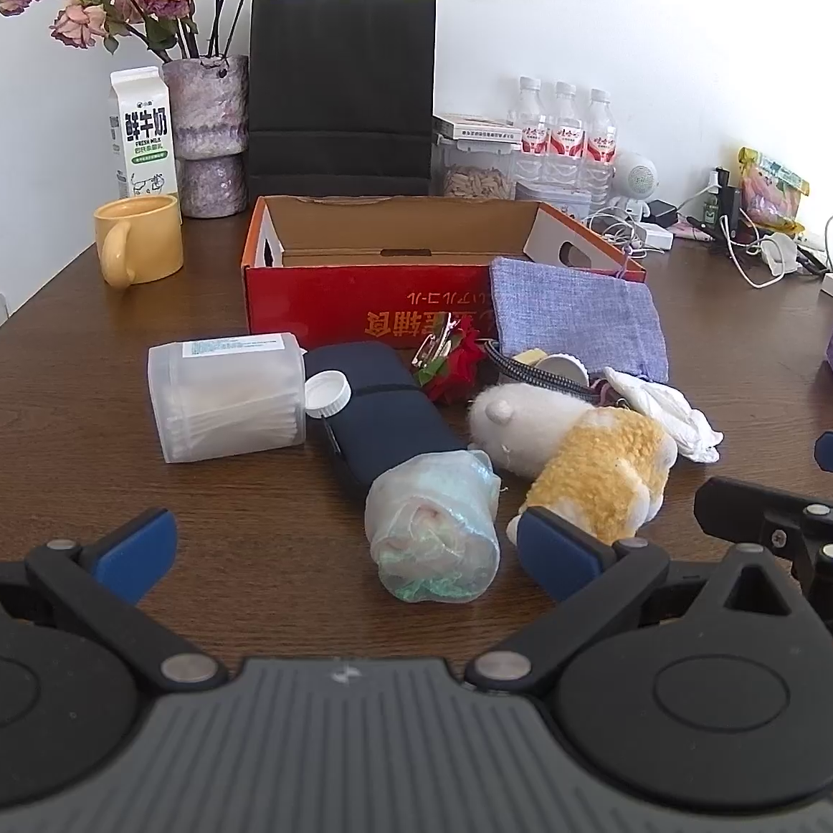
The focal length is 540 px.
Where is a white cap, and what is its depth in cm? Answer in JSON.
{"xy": [328, 391], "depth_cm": 30.7}
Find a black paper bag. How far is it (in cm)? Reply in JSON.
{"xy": [340, 106], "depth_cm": 66.8}
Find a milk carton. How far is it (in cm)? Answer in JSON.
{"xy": [141, 112], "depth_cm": 61.1}
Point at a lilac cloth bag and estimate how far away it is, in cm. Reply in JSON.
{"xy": [599, 320], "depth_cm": 37.9}
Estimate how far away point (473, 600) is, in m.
0.219
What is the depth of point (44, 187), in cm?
81.8
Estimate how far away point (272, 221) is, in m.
0.574
